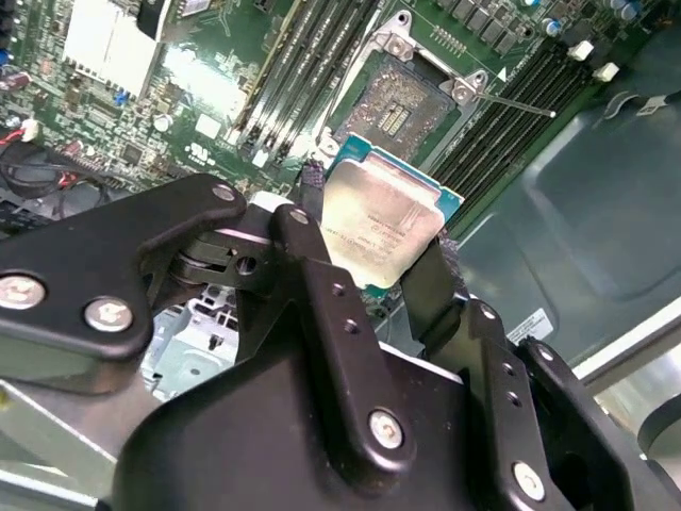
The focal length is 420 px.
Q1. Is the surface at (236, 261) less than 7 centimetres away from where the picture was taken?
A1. no

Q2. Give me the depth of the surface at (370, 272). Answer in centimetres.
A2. 15.7 centimetres

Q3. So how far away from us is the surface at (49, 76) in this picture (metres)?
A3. 0.252 metres

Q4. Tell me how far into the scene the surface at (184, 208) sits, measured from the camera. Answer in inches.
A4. 3.6 inches

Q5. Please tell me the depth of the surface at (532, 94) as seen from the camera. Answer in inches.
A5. 9.6 inches

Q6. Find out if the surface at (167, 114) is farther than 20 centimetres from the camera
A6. yes

